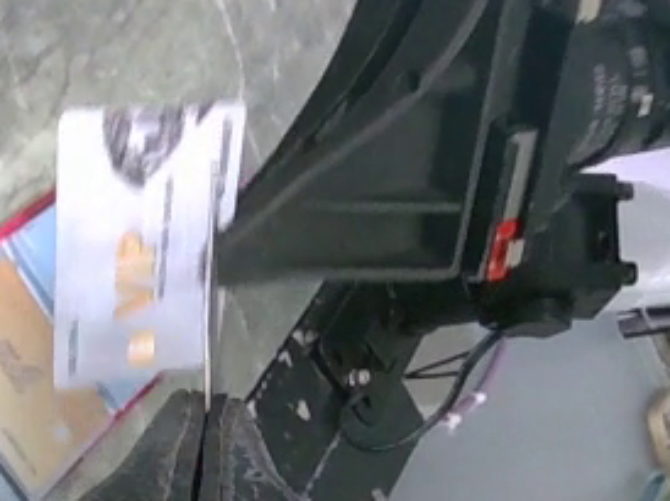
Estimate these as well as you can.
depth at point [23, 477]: 38.3 centimeters
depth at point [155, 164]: 25.8 centimeters
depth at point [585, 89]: 29.1 centimeters
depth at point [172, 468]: 10.4 centimeters
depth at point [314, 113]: 29.3 centimeters
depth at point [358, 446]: 56.5 centimeters
